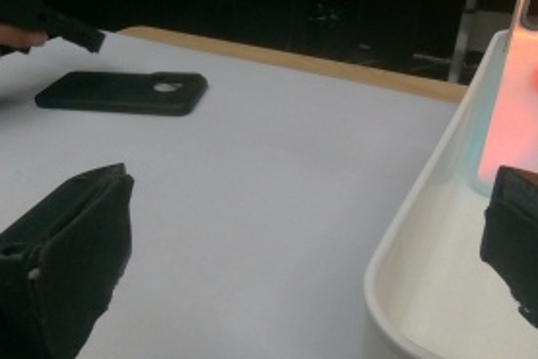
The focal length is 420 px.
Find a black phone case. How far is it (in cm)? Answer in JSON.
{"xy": [96, 92], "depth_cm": 42.6}
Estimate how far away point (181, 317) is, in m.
0.215
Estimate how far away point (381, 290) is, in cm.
13.2
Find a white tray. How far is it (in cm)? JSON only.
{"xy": [453, 344], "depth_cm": 19.7}
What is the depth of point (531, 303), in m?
0.085
